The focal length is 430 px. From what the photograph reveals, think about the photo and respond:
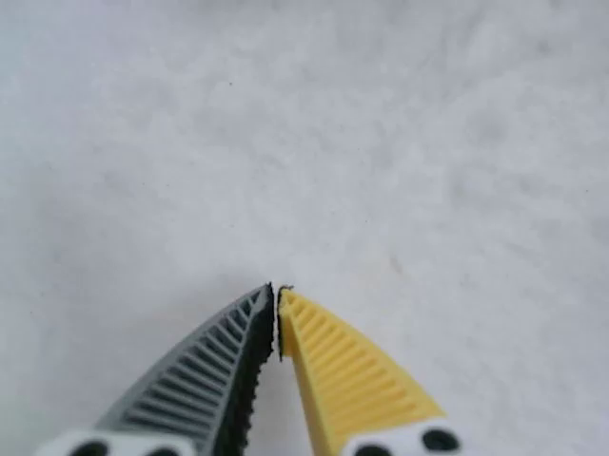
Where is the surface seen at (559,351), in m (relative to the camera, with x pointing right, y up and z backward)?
(0.075, -0.036, -0.127)

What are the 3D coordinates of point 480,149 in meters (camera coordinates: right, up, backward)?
(0.056, 0.026, -0.139)

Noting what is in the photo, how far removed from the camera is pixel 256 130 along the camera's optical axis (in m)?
0.154

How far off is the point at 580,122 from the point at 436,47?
52 mm

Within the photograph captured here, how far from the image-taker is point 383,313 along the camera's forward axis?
13.7 cm

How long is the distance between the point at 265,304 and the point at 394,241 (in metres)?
0.048

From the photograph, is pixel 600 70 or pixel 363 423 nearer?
pixel 363 423

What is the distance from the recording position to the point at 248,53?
15.9 cm

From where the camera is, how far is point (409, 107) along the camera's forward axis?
0.476 feet

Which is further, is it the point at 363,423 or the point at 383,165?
the point at 383,165

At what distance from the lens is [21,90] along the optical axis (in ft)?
0.576

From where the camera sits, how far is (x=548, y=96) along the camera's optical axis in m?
0.138

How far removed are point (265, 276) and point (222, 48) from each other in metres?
0.087

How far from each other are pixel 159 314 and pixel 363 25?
0.410 ft

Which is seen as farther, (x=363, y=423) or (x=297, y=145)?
(x=297, y=145)

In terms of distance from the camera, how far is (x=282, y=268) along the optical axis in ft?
0.476

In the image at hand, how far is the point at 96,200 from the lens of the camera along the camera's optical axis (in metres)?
0.162

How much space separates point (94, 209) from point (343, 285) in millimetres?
97

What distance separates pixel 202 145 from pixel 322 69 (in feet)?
0.168

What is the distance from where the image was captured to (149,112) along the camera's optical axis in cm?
16.3

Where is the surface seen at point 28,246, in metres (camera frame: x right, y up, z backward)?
(-0.106, -0.007, -0.165)
